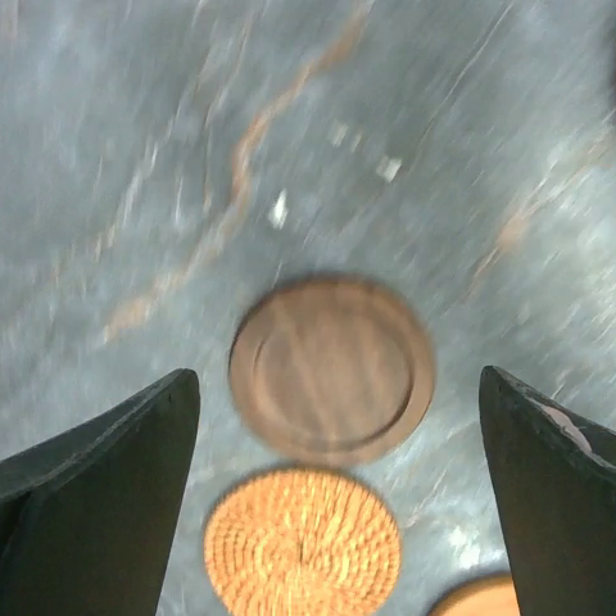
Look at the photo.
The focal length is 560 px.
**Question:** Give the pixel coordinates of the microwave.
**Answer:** I don't see any microwave in this image.

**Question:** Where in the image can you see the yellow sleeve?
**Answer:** I'd need a view that shows the yellow sleeve, and this one doesn't.

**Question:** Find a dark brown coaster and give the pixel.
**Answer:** (x=331, y=368)

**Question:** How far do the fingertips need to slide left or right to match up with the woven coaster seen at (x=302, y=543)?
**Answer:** Compared with the fingertips, the woven coaster seen at (x=302, y=543) sits off to the side by 1.8 cm to the left.

